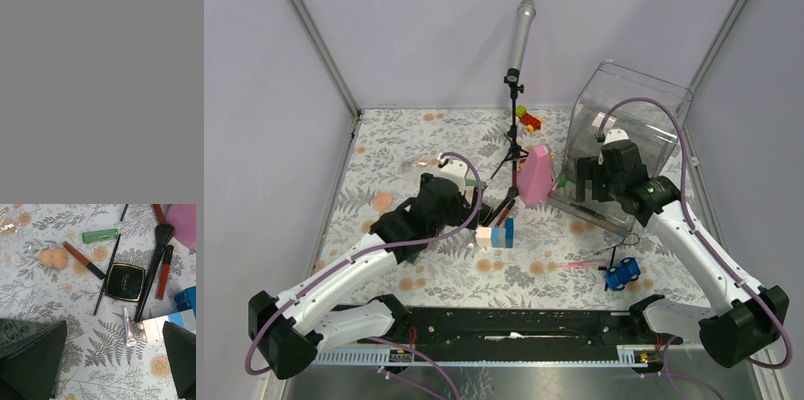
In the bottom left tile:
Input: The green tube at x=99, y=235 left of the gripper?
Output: yes
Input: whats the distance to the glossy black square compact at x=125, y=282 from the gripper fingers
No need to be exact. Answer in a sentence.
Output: It measures 17 centimetres.
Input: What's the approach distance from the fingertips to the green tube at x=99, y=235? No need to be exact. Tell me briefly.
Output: Close to 23 centimetres.
